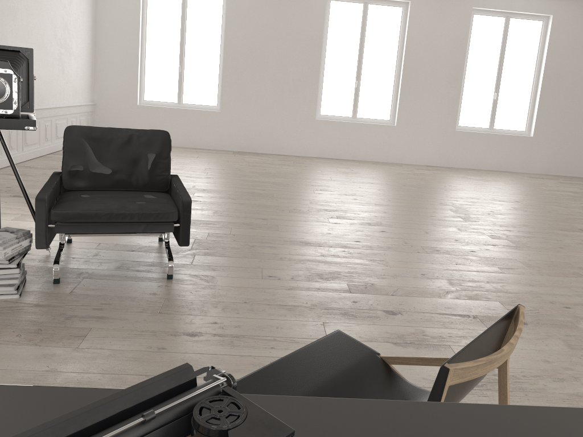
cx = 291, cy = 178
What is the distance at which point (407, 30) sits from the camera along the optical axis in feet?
35.1

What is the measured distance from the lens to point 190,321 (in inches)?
115

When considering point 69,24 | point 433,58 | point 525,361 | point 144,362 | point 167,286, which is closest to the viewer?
point 144,362

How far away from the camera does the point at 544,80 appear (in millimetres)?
11065

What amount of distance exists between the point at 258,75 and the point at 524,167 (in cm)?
630

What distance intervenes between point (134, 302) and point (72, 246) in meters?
1.24

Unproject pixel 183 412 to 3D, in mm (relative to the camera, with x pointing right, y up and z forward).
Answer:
(-130, -280, 601)

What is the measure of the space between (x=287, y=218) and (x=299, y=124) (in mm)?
5660

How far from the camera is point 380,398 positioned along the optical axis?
1706mm

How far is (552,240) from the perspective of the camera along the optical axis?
216 inches

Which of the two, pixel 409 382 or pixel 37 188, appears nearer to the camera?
pixel 409 382

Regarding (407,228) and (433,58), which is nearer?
(407,228)

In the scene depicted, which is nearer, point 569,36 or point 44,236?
point 44,236

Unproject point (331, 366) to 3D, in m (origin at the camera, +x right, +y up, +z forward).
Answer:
(0.14, -0.68, 1.81)

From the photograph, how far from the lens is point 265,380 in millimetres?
1680

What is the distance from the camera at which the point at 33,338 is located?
259 centimetres

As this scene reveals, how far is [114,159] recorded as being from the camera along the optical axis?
3937 millimetres

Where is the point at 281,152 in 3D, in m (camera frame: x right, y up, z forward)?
(-0.22, 0.57, 11.00)

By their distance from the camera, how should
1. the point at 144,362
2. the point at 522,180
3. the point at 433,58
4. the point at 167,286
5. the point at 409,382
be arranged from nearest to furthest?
the point at 409,382
the point at 144,362
the point at 167,286
the point at 522,180
the point at 433,58

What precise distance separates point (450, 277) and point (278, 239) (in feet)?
5.10

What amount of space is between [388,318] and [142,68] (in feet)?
29.4

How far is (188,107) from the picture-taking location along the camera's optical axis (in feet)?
35.6

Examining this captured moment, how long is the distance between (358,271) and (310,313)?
0.95 metres
